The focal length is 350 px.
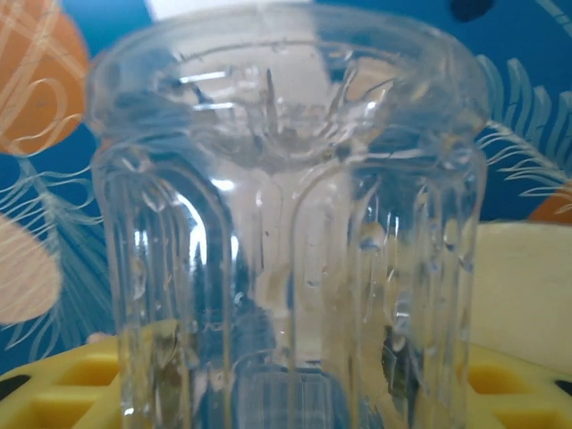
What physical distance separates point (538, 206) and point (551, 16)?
0.534 feet

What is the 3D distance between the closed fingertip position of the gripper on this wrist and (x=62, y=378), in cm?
5.2

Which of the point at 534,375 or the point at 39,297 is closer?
the point at 534,375

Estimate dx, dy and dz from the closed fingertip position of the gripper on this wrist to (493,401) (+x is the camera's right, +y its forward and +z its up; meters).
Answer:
(0.034, -0.035, 0.002)

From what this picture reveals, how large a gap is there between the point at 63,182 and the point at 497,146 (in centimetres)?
41.1

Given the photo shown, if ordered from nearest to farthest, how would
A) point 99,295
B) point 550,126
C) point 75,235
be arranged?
point 550,126, point 75,235, point 99,295

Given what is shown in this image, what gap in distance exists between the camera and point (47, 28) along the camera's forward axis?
0.285 m

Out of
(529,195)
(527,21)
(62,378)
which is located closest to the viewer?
(62,378)

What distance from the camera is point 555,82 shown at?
0.282 m

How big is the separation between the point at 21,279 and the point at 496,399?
0.493 metres

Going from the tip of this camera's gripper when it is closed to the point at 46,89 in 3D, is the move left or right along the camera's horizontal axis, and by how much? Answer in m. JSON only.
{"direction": "left", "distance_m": 0.211}

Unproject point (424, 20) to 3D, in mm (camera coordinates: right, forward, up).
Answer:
(107, 267, 149)

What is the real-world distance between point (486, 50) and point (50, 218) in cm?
43.8

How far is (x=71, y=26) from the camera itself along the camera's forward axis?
28.3 cm

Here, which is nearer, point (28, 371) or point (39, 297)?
point (28, 371)

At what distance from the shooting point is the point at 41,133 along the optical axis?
0.326 meters

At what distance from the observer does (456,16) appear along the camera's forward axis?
0.265 meters

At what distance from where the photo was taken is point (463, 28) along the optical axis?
0.880ft

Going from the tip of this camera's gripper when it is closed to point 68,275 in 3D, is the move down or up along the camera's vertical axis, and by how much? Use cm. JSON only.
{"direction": "down", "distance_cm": 3.7}

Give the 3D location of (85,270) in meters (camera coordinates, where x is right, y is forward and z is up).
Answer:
(-0.227, 0.397, -0.064)

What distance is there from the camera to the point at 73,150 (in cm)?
33.1

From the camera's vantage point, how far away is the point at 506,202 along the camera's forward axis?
1.087ft

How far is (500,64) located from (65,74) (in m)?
0.362

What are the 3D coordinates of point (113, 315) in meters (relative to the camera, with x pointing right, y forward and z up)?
(-0.210, 0.428, -0.124)

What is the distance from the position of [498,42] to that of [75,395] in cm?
33.7

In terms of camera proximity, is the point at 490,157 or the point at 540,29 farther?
the point at 490,157

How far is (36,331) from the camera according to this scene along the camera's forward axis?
44.7 centimetres
